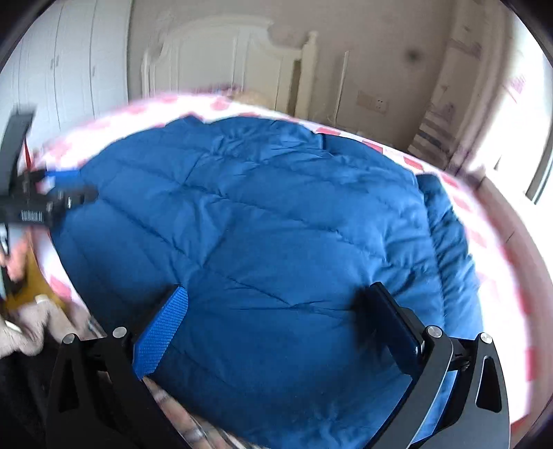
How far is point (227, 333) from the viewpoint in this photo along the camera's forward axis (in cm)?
9.5

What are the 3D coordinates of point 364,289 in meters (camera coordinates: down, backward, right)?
(0.035, -0.109, 0.049)

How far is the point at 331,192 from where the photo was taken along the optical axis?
0.148 m

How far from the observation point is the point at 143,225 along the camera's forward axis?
5.31 inches

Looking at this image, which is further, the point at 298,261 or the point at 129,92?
the point at 129,92

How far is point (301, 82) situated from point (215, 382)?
4.228 feet

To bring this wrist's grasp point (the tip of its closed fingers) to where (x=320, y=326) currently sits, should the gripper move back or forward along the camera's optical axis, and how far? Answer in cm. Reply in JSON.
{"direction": "back", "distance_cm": 3.2}

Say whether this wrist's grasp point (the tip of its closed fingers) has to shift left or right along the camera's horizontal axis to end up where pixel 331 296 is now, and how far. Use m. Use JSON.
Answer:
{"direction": "right", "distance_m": 0.027}

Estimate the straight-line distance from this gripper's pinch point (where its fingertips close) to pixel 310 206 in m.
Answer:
0.056

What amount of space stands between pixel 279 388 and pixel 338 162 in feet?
0.603

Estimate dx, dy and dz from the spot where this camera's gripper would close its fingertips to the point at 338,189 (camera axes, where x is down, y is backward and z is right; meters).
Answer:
(-0.065, -0.022, 0.044)

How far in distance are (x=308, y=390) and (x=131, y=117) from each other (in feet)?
2.006

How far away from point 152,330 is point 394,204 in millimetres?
182

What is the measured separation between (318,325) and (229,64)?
4.911 feet

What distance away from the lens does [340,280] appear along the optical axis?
109 millimetres

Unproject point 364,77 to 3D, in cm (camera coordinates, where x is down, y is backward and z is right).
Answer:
(-82.4, -87.8, 47.6)

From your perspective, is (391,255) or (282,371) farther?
(391,255)

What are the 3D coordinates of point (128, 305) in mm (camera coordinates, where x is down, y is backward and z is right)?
(46, -97, -88)

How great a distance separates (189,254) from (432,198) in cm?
24.7

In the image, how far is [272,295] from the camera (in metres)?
0.105

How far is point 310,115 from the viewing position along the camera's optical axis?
112.9 centimetres

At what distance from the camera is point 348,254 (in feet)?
0.390

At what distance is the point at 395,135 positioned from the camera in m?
1.005

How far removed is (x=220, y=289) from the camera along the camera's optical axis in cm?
10.8

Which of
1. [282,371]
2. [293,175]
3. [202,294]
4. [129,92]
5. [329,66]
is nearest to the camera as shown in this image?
[282,371]

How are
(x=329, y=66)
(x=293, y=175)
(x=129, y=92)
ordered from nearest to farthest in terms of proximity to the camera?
(x=293, y=175)
(x=329, y=66)
(x=129, y=92)
